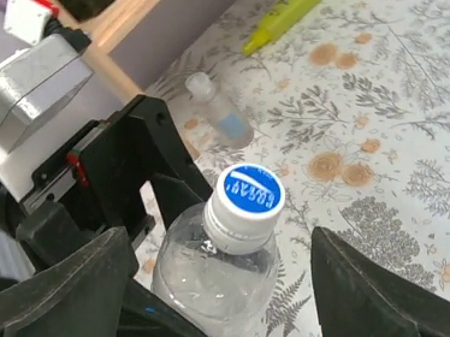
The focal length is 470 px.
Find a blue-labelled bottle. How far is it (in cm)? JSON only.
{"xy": [218, 254], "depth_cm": 21.5}
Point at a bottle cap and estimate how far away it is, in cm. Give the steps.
Position in the image: (242, 210)
Endpoints: (224, 250), (262, 167)
Size in the image = √((262 − 224)² + (250 − 167)²) = 91 px
True size ≈ 3.9 cm
Distance from the camera = focal length × true size ÷ size in the image = 470 × 3.9 ÷ 91 = 20.1 cm
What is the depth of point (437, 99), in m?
0.52
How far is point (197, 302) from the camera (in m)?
0.23
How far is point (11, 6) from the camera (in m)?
0.21
